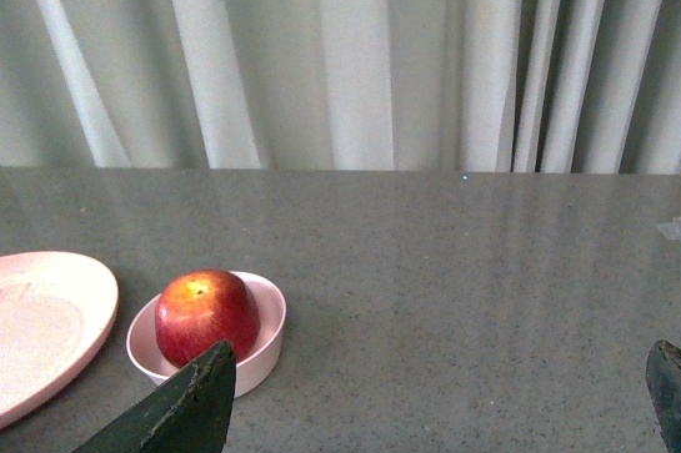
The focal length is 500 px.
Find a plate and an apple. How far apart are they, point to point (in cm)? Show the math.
Plate: pixel (59, 296), depth ≈ 46.4 cm
Apple: pixel (206, 306), depth ≈ 35.3 cm
Gap across the image ≈ 18.3 cm
Depth gap = 46.4 - 35.3 = 11.1 cm
Total distance = √(gap across the image² + depth gap²) = √(18.3² + 11.1²) = 21.4 cm
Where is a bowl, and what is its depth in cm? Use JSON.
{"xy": [254, 368], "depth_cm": 35.9}
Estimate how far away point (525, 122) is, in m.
0.657
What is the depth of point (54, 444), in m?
0.341
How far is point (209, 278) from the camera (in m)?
0.366
